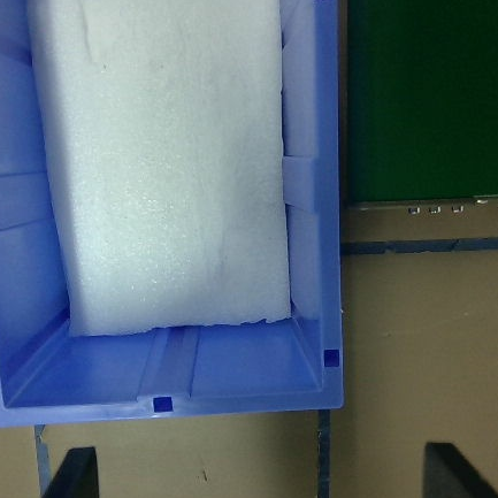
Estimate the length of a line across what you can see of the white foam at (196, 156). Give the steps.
Actual size ≈ 16.6 cm
Endpoints: (47, 162), (281, 153)
Apparent size = √((281 − 47)² + (162 − 153)²) = 234 px
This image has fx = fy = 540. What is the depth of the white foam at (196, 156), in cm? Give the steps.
Depth = focal length × actual size ÷ apparent size = 540 × 16.6 ÷ 234 = 38.3 cm
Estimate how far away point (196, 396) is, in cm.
31.0
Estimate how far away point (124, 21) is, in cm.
36.3
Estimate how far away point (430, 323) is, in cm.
44.0
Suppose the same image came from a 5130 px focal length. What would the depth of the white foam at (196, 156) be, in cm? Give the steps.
Depth = focal length × actual size ÷ apparent size = 5130 × 16.6 ÷ 234 = 363.9 cm
